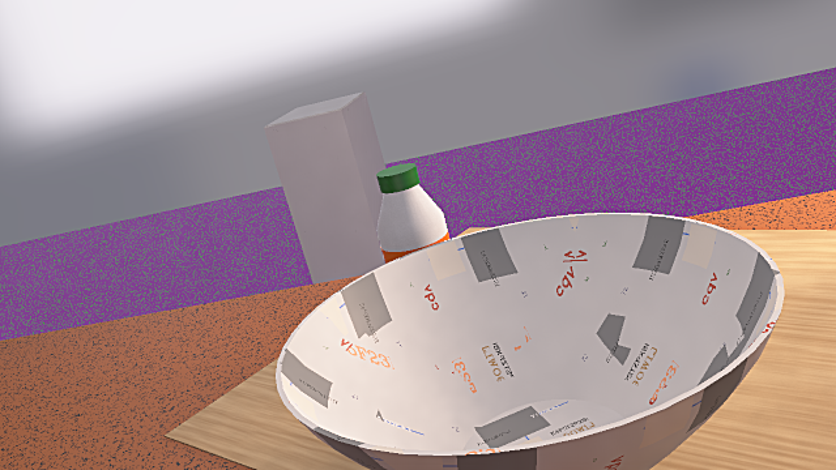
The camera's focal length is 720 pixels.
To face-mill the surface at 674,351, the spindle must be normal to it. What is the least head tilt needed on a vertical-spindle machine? 47 degrees
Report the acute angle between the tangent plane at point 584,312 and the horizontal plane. 49 degrees
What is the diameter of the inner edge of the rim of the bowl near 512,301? 24.3 cm
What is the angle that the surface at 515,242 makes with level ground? 65 degrees
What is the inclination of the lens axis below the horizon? 17 degrees
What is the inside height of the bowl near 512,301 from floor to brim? 9.1 cm
